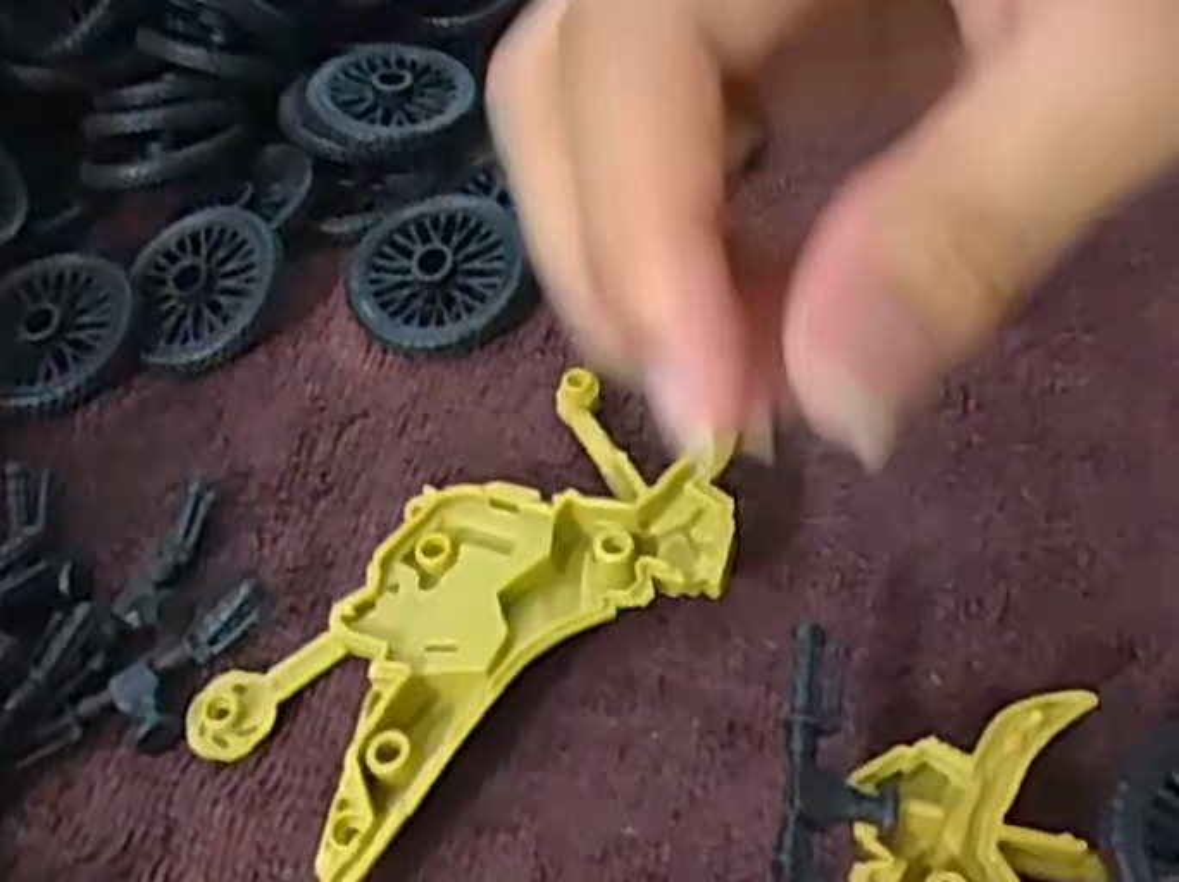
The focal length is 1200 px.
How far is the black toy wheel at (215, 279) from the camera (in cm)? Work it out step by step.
Endpoints: (205, 208), (205, 368)
Physical size ≈ 3.3 cm
Size in the image = 368 - 208 = 160 px
Distance = focal length × physical size / size in the image = 1200 × 3.3 / 160 = 24.8 cm
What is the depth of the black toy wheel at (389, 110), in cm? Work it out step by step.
Endpoints: (280, 126), (472, 75)
Physical size ≈ 4.6 cm
Size in the image = √((472 - 280)² + (126 - 75)²) = 199 px
Distance = focal length × physical size / size in the image = 1200 × 4.6 / 199 = 27.7 cm
